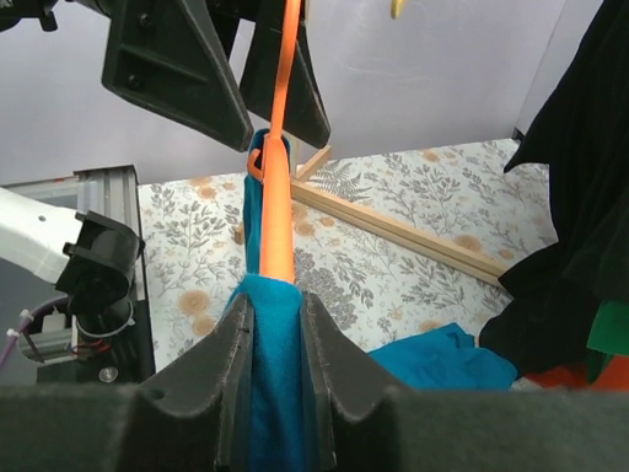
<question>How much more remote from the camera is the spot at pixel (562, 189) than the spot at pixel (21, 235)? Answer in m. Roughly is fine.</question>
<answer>0.22 m</answer>
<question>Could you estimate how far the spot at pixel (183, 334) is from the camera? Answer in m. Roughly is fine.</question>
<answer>0.57 m</answer>
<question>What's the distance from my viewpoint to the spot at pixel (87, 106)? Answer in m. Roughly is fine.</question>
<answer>0.70 m</answer>
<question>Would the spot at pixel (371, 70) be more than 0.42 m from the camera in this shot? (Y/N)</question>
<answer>Y</answer>
